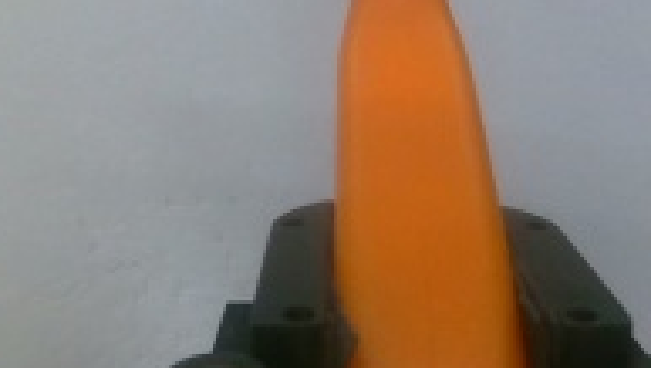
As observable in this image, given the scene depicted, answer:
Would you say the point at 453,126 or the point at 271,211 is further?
the point at 271,211

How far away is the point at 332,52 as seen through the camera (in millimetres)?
235

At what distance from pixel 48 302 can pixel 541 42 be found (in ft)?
0.56

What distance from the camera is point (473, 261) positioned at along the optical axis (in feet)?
0.29

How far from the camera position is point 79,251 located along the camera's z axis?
0.586 feet

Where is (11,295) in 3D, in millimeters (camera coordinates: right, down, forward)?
(-72, 26, 169)

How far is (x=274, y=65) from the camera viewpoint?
0.755ft

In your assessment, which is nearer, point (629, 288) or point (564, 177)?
point (629, 288)

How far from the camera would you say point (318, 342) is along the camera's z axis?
78mm

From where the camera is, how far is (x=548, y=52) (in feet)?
0.78

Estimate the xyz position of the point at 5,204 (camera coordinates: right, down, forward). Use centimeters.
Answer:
(-8.1, 0.5, 18.8)

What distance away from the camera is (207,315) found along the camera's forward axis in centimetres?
16.7

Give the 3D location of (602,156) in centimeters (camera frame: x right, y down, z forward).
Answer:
(7.8, -0.8, 20.6)

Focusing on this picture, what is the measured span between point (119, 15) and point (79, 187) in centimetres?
7.7

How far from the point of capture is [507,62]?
0.23 m

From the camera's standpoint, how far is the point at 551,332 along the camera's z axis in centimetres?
7.6

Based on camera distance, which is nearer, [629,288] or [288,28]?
[629,288]

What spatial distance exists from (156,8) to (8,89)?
0.06 meters

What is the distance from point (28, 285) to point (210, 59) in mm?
93

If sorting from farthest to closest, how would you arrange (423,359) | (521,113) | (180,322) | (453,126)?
1. (521,113)
2. (180,322)
3. (453,126)
4. (423,359)

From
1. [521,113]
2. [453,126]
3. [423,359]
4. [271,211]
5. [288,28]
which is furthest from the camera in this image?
[288,28]

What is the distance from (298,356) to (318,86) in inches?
6.05

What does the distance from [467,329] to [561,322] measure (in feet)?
0.04
